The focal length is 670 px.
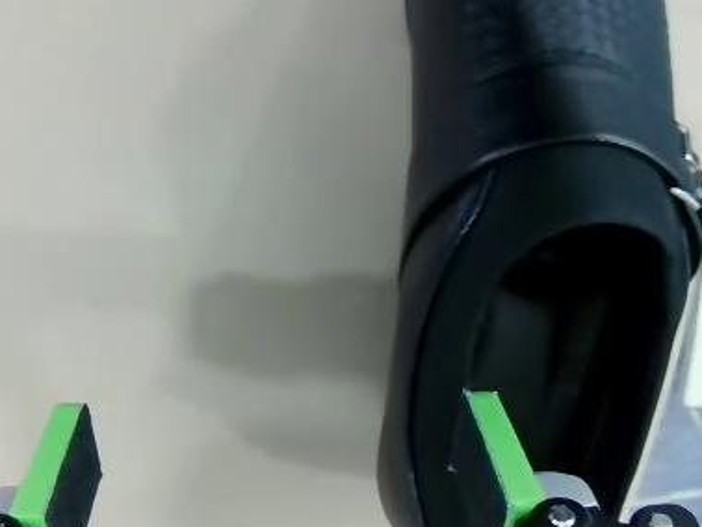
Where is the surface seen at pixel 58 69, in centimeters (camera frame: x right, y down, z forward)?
(-9.8, -6.5, 20.7)

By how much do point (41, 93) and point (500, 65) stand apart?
0.15 meters

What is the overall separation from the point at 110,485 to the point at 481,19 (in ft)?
0.69

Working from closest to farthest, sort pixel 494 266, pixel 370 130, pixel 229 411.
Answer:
pixel 494 266 → pixel 370 130 → pixel 229 411

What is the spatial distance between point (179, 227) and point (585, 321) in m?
0.13

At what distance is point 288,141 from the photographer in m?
0.22

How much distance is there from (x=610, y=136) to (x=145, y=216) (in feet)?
0.50

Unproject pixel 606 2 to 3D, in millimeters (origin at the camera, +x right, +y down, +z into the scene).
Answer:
(65, -63, 151)

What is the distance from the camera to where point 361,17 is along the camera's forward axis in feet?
0.69

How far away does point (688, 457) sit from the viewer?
4.150 ft

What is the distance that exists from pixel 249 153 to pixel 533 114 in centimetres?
10.7

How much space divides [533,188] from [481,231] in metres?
0.01

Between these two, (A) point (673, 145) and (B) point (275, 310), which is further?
(B) point (275, 310)

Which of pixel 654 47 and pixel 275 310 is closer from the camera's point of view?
pixel 654 47

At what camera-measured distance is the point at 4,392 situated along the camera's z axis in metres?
0.23

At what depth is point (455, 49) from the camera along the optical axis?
0.16 m

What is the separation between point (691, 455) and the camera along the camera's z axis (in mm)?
1265

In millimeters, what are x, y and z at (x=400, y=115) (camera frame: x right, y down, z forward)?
(17, -48, 218)

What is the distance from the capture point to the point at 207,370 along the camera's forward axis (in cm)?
23.4

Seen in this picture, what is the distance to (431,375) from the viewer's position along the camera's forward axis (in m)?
0.15

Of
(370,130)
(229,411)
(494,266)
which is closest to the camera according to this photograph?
(494,266)

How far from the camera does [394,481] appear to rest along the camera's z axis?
17.1 cm

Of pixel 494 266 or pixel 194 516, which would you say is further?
pixel 194 516
